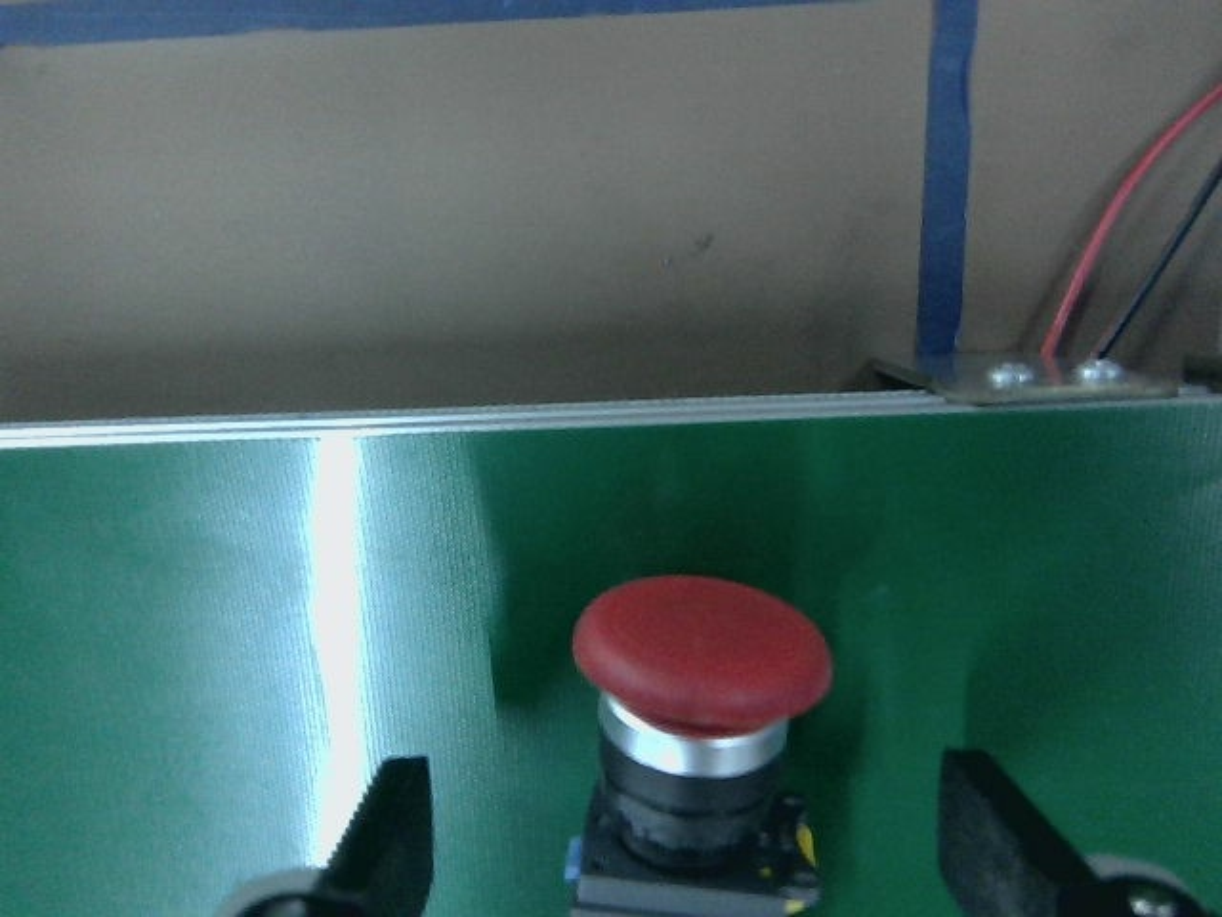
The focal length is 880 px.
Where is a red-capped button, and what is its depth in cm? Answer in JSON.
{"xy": [711, 658], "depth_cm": 13.1}
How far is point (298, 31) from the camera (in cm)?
20.6
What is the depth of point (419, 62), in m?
0.205
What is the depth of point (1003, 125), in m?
0.198
